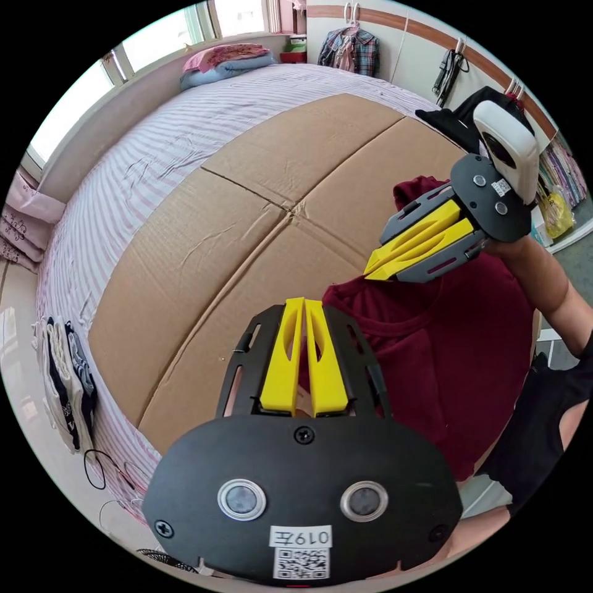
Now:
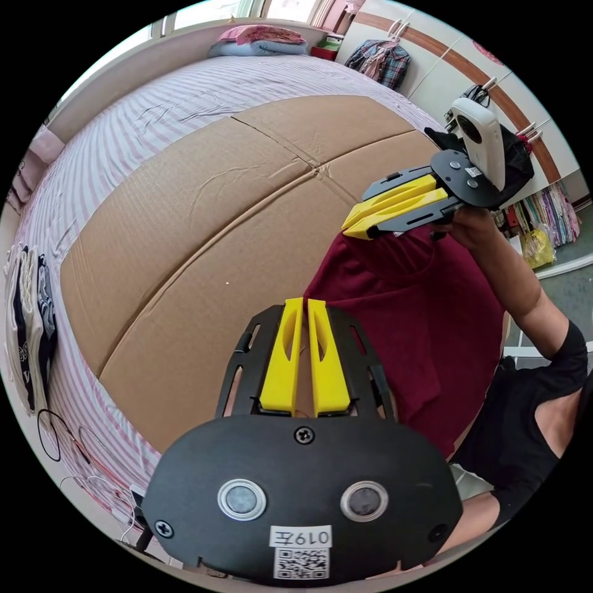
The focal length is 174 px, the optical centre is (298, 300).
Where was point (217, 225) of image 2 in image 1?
[202, 304]
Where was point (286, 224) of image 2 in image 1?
[264, 292]
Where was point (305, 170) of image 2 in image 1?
[279, 218]
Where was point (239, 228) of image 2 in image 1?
[222, 304]
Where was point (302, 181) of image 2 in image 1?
[276, 234]
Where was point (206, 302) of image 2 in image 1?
[208, 376]
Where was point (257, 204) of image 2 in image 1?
[234, 275]
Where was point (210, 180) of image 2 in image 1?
[189, 254]
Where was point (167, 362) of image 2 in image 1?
[188, 420]
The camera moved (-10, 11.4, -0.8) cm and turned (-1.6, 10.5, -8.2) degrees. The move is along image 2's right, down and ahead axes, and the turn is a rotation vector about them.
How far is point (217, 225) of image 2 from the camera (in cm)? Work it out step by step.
In image 1: (202, 304)
Lens distortion: too large to triangulate
Estimated depth ~ 30.5 cm
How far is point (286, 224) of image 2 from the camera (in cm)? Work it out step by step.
In image 1: (264, 292)
Lens distortion: small
Without the rotation = (264, 292) rotated by (1.6, -10.5, 8.2) degrees = (231, 279)
Disparity in x = 231 - 286 = -55 px
Pixels from centre = 231 - 298 = -67 px
Depth = (focal length * move right - pixels from centre * move ahead) / disparity = (174 * (-10) - (-67) * (-0.8)) / (-55) = (-1740 - 53.6) / (-55) = -1793.6 / (-55) = 32.6 cm
